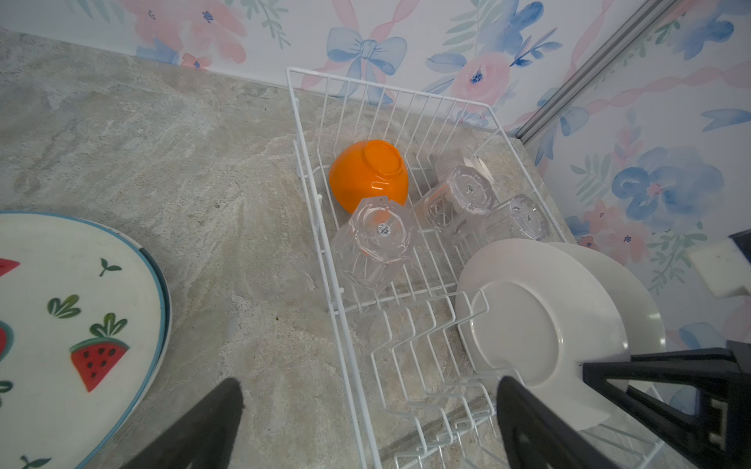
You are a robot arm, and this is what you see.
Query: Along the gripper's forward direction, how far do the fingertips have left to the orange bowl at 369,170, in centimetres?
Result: 26.9 cm
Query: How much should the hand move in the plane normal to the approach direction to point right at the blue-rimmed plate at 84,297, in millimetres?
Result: left 231 mm, down 46 mm
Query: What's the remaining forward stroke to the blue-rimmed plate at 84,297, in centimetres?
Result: 11.4 cm
